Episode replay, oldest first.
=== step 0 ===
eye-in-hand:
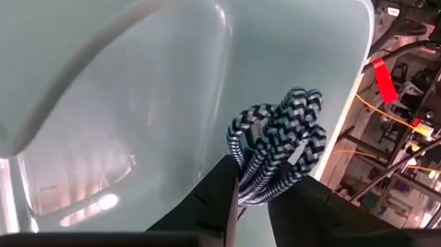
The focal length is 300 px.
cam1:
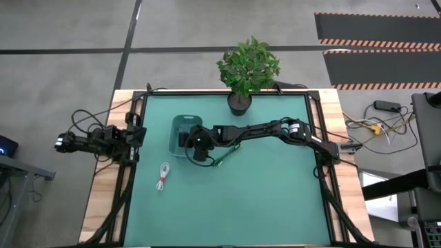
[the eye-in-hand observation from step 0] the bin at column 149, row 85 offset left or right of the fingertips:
4.9 cm left
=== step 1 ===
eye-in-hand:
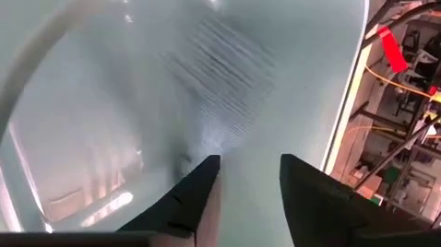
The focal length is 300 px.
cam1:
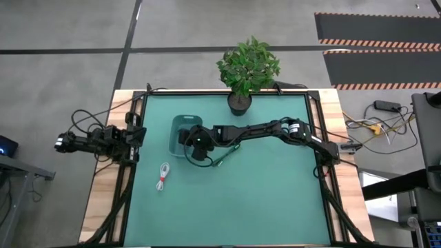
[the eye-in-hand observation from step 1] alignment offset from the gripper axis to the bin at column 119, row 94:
5.9 cm left, 1.9 cm up
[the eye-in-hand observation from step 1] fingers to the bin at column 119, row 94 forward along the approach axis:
3.2 cm
